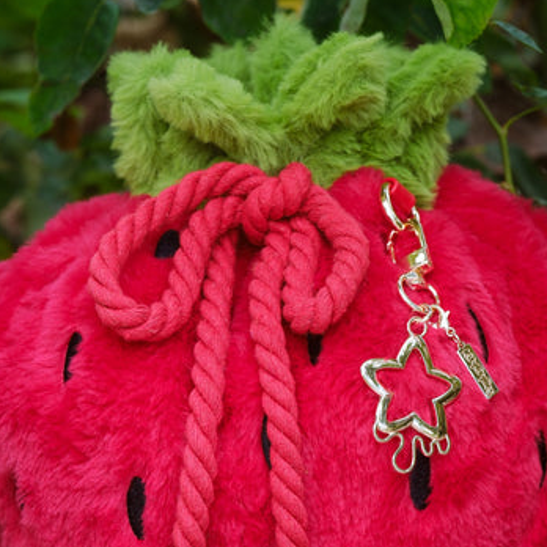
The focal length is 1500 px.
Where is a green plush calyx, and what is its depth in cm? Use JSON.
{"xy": [288, 109], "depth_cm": 60.0}
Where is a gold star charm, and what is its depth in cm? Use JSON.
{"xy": [411, 418], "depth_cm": 55.4}
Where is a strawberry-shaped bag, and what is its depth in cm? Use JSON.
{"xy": [283, 417], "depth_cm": 55.2}
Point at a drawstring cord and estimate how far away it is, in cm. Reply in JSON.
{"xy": [269, 304], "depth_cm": 56.9}
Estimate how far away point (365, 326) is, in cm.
57.7
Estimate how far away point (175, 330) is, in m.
0.575
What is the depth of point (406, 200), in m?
0.605
